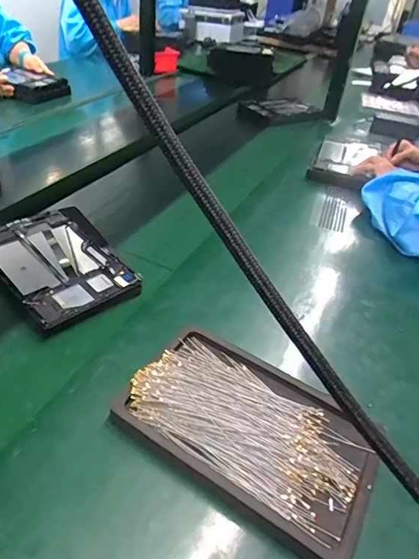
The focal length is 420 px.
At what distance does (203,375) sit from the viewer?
0.480m

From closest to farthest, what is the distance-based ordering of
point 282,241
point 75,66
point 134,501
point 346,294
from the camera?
point 134,501 → point 346,294 → point 282,241 → point 75,66

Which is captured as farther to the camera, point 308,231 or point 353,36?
point 353,36

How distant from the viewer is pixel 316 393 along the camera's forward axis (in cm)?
48.0

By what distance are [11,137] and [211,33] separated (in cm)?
125.8

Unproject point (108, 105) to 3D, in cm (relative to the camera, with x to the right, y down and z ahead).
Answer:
(-49.0, -84.2, 198.4)

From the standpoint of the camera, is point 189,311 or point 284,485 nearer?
point 284,485

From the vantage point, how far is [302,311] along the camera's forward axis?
0.610m

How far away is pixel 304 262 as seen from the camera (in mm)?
718

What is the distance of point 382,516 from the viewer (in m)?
0.400

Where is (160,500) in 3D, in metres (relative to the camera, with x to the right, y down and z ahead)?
(-0.044, 0.199, 0.395)

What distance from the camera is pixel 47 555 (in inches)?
13.74

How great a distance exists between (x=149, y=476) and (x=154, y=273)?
31.9 centimetres

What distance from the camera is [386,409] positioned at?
497mm

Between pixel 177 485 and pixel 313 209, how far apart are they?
0.628 m

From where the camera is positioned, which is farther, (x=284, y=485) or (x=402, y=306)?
(x=402, y=306)

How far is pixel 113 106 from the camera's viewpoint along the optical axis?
1999 mm

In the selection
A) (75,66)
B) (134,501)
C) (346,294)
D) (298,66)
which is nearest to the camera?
(134,501)

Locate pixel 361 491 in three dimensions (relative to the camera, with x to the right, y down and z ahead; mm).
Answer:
(138, 193, 407)

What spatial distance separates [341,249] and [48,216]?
513 millimetres

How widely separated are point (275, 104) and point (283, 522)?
119.8 centimetres

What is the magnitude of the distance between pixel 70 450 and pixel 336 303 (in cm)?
40.7

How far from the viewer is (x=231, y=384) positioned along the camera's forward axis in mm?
476
